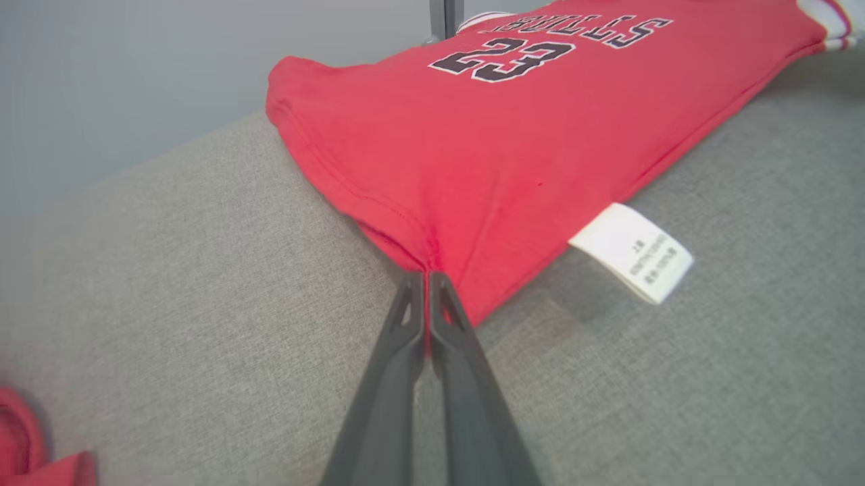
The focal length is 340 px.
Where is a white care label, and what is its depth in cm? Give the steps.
Location: (638, 262)
Edge pixels: (593, 220), (677, 283)
Span in the image = √((677 − 593)² + (283 − 220)²) = 105 px
Physical span ≈ 3.2 cm
Distance from the camera = focal length × physical span ÷ span in the image = 340 × 3.2 ÷ 105 = 10.4 cm
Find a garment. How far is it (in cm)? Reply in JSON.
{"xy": [473, 140], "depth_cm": 17.8}
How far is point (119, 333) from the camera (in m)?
0.16
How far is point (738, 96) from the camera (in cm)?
17.9
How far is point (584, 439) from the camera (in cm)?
12.0
